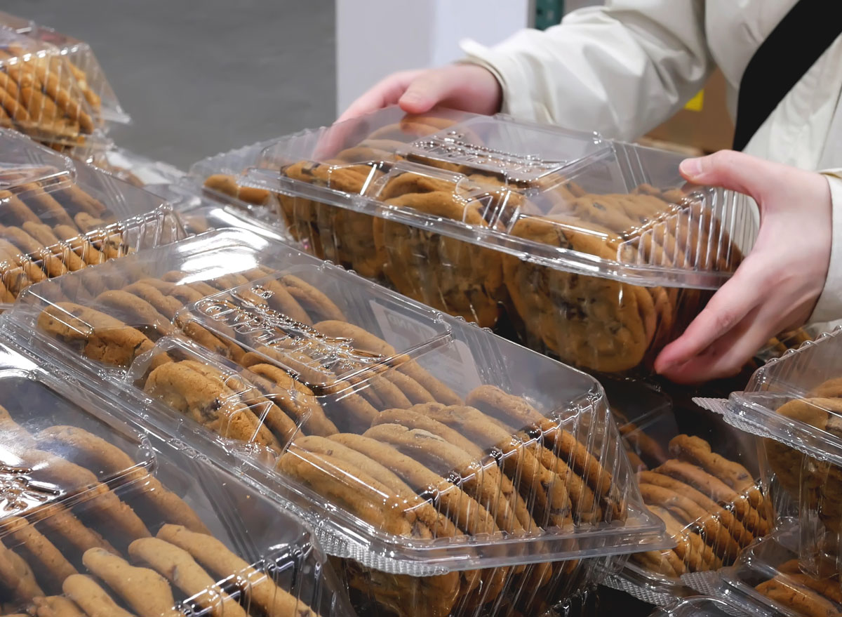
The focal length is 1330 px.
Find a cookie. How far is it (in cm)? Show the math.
Pixel: (119, 465)
Edge pixels: (49, 427), (209, 532)
Apparent size = √((209 - 49)² + (532 - 427)²) = 191 px
Real size ≈ 8.5 cm
Depth = focal length · real size / apparent size = 1330 · 8.5 / 191 = 59.2 cm
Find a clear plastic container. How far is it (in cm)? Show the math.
Pixel: (504, 226)
Edge pixels: (201, 163), (727, 272)
Apparent size = √((727 - 201)² + (272 - 163)²) = 537 px
Real size ≈ 31.1 cm
Depth = focal length · real size / apparent size = 1330 · 31.1 / 537 = 77.0 cm
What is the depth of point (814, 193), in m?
0.733
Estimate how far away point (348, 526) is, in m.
0.576
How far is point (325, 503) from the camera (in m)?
0.584
